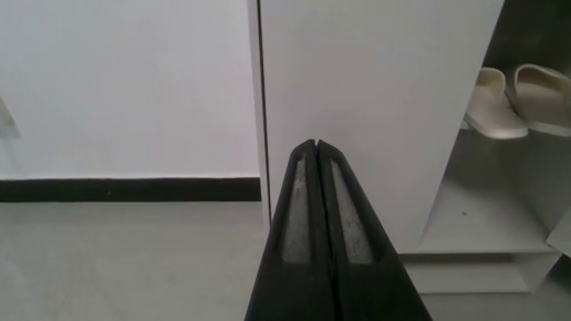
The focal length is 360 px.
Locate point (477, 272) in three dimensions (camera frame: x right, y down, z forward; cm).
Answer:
(42.4, 24.9, 78.9)

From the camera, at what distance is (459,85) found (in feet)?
1.503

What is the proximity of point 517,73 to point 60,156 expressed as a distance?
1013 mm

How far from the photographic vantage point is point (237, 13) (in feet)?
2.269

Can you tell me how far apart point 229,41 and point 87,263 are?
612 mm

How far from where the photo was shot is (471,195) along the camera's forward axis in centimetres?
77.6

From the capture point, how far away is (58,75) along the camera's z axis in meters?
0.768

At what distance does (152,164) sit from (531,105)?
815 mm

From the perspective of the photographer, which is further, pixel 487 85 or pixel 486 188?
pixel 486 188

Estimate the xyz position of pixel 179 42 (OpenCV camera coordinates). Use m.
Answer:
(-0.211, -0.235, 0.726)

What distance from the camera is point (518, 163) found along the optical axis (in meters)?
0.793

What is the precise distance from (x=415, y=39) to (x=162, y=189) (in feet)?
2.458

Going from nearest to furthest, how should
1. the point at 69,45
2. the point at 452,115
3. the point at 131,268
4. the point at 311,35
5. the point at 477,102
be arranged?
1. the point at 311,35
2. the point at 452,115
3. the point at 477,102
4. the point at 69,45
5. the point at 131,268

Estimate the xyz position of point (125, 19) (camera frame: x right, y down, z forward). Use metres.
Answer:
(-0.307, -0.271, 0.698)

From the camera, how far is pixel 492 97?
60.8cm

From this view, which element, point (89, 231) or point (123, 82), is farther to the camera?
point (89, 231)

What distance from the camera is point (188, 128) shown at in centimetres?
85.3

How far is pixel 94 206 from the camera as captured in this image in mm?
977

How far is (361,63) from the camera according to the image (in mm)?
437

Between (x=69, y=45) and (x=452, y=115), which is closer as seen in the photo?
(x=452, y=115)

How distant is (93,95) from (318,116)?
56.9 cm

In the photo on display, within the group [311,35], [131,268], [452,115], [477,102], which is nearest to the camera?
[311,35]

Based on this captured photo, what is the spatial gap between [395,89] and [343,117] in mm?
75
